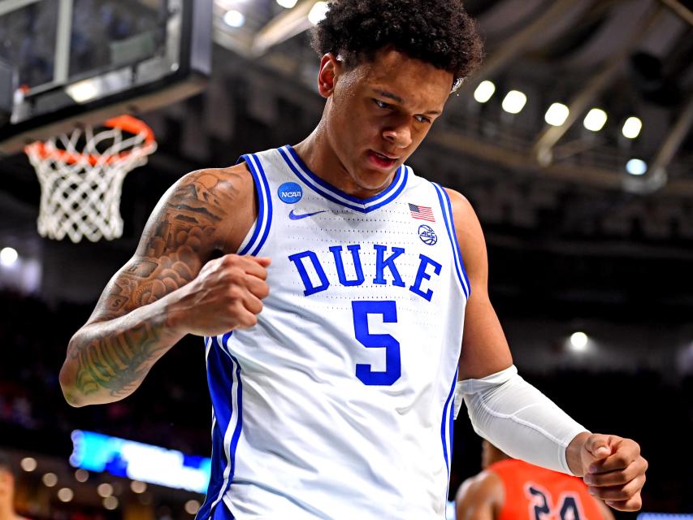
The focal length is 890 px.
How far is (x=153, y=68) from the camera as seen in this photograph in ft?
16.1

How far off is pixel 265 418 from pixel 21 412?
44.2 feet

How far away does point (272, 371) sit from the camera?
85.2 inches

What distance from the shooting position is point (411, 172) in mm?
2628

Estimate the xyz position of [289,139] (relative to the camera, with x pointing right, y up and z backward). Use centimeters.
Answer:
(-96, 205, -1516)

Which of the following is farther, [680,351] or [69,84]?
[680,351]

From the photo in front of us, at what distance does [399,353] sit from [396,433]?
20cm

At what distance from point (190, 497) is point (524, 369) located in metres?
7.98

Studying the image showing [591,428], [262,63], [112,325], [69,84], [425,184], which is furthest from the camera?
[591,428]

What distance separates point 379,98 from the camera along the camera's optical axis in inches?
88.2

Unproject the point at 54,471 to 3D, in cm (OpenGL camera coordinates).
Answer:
(-503, -364, -1545)

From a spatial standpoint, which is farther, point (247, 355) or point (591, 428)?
point (591, 428)

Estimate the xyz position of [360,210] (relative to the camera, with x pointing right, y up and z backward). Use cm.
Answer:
(4, 13, -243)

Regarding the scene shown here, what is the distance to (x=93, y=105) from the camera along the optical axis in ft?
17.1

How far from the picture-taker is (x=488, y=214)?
17.3 metres

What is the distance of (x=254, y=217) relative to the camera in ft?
7.65

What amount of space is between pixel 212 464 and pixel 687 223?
57.1 feet

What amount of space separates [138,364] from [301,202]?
24.8 inches

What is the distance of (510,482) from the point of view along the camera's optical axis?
177 inches

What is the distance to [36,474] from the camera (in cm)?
1542

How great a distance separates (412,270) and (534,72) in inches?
583

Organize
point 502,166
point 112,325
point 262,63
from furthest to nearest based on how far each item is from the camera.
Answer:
point 502,166 > point 262,63 > point 112,325

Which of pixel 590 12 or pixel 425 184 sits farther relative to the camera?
pixel 590 12
